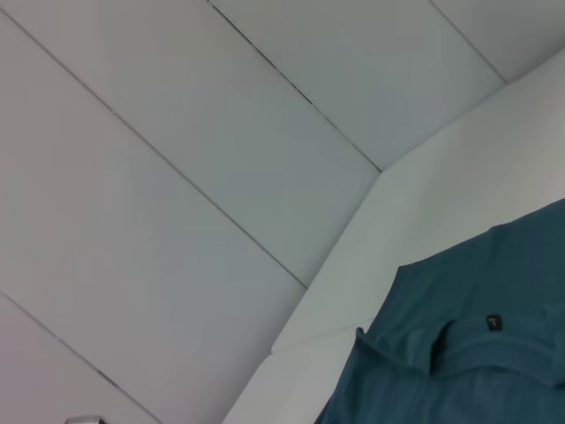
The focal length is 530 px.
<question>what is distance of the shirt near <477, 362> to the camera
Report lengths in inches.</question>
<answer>19.6</answer>
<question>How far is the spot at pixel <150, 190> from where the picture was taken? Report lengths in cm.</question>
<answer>111.6</answer>
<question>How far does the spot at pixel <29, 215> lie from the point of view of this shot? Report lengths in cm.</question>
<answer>100.7</answer>
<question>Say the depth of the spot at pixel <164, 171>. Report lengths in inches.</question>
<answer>45.0</answer>
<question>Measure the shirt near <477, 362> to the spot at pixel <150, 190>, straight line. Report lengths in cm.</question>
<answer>79.3</answer>
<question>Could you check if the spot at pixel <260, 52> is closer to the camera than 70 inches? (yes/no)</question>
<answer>Yes.</answer>
